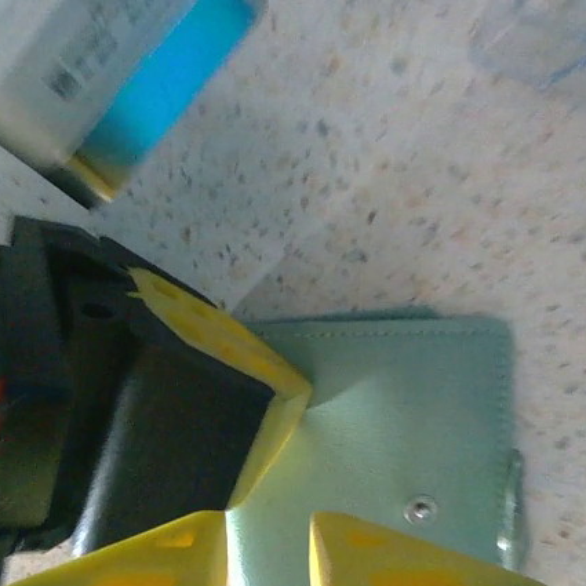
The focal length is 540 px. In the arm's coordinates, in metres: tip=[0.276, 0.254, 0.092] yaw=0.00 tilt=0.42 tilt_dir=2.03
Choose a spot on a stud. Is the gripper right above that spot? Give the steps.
Stud: at (419, 512)
Going straight down, the gripper lands at: (315, 425)
Offset right in the image ≈ 0.031 m
Offset up in the image ≈ -0.024 m
Image right, in the arm's axes = (cos(yaw), sin(yaw)) = (cos(0.00), sin(0.00)) = (1.000, 0.000)
Image up, in the arm's axes = (-sin(yaw), cos(yaw)) = (0.000, 1.000)
Move = offset right * image right + offset up * image up = 0.031 * (1.000, 0.000) + (-0.024) * (0.000, 1.000) = (0.031, -0.024) m
New position = tip + move = (0.276, 0.254) + (0.031, -0.024) = (0.307, 0.230) m
Distance to move = sqrt(0.031^2 + (-0.024)^2) = 0.039 m
Lined up (within 0.02 m)? 0.039 >= 0.02, so no
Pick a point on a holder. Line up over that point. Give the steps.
Holder: at (410, 415)
Going straight down, the gripper lands at: (315, 425)
Offset right in the image ≈ 0.028 m
Offset up in the image ≈ 0.005 m
Image right, in the arm's axes = (cos(yaw), sin(yaw)) = (cos(0.00), sin(0.00)) = (1.000, 0.000)
Image up, in the arm's axes = (-sin(yaw), cos(yaw)) = (0.000, 1.000)
Move = offset right * image right + offset up * image up = 0.028 * (1.000, 0.000) + 0.005 * (0.000, 1.000) = (0.028, 0.005) m
New position = tip + move = (0.276, 0.254) + (0.028, 0.005) = (0.304, 0.259) m
Distance to move = sqrt(0.028^2 + 0.005^2) = 0.028 m
Lined up before the move (within 0.02 m)? 0.028 >= 0.02, so no
